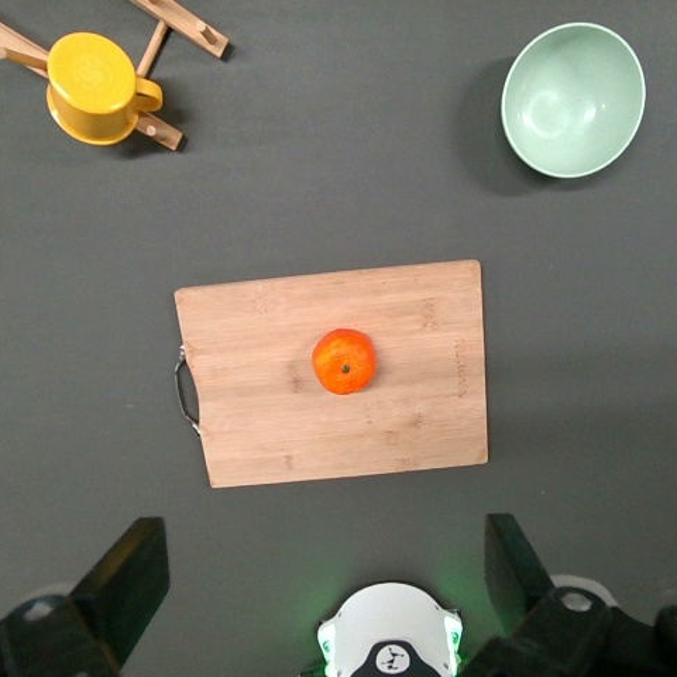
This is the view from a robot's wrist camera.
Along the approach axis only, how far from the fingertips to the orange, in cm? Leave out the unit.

39.2

